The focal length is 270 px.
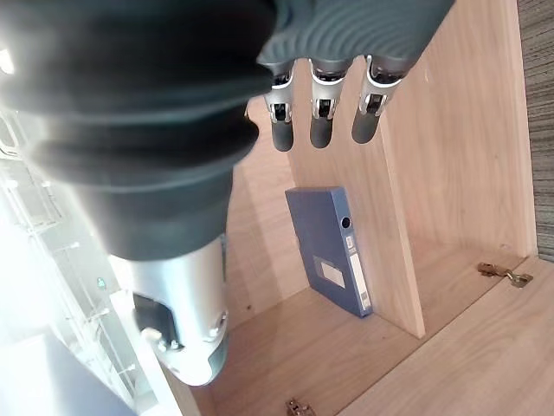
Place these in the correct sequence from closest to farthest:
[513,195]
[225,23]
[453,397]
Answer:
[225,23]
[453,397]
[513,195]

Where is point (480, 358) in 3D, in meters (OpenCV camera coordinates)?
(0.287, 0.182, 0.362)

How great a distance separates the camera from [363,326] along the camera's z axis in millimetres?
468

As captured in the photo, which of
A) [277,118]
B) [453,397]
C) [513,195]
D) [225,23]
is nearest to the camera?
[225,23]

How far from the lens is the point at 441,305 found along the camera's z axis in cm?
46.9

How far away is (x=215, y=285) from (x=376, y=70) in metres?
0.113

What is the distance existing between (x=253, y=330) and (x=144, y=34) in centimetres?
55.2

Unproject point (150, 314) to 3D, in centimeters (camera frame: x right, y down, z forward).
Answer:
(-2.9, 2.3, 6.9)

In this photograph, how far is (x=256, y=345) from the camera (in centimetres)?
49.8

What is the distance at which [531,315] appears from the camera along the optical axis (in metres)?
0.402

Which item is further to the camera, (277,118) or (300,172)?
(300,172)

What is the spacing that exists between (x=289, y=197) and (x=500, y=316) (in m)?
0.404

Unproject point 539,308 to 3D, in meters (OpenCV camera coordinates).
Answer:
(0.418, 0.133, 0.410)

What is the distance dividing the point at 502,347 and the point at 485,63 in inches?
18.45

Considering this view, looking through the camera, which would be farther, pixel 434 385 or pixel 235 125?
pixel 434 385

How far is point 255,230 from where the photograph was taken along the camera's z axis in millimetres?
581

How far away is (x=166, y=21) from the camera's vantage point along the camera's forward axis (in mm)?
44

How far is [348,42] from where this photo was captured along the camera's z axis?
70 mm

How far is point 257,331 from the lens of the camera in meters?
0.535

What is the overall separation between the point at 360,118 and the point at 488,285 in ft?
1.620

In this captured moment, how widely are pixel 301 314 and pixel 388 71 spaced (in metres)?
0.497

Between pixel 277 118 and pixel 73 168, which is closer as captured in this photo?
pixel 73 168

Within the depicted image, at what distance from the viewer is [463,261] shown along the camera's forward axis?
1.840ft
